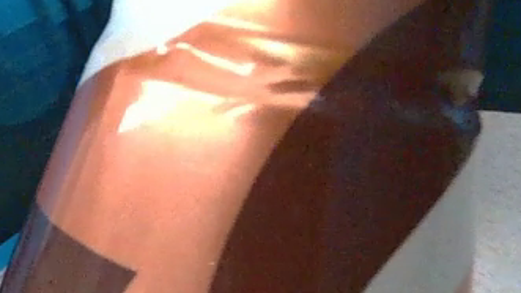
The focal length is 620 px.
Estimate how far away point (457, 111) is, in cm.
5.5
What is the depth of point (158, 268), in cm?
5.3
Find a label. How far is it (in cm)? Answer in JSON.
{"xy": [271, 226], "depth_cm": 5.1}
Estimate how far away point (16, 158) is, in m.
0.85
